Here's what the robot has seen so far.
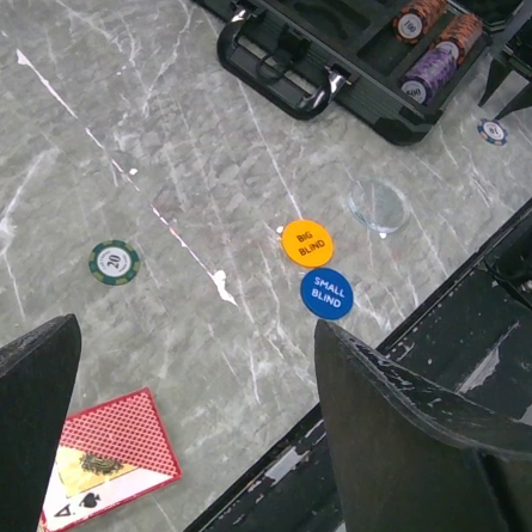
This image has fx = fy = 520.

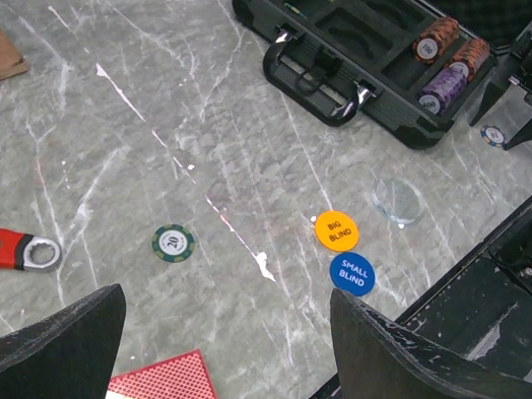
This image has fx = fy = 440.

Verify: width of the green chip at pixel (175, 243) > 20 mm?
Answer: yep
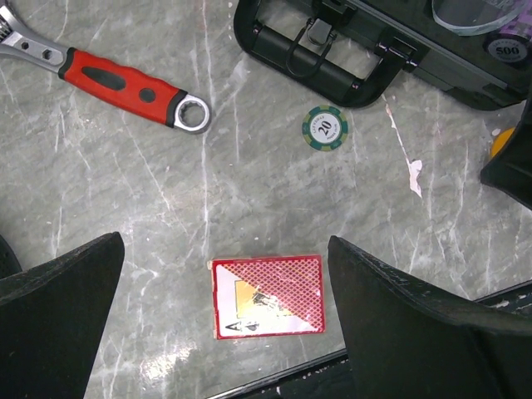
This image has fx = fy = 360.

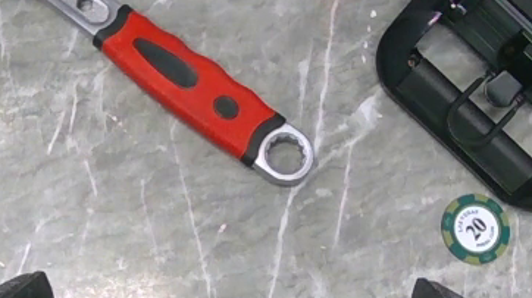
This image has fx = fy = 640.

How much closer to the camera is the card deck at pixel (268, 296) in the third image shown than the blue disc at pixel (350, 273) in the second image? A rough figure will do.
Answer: 155 mm
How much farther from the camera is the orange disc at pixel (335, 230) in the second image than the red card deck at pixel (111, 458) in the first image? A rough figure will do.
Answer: 137 mm
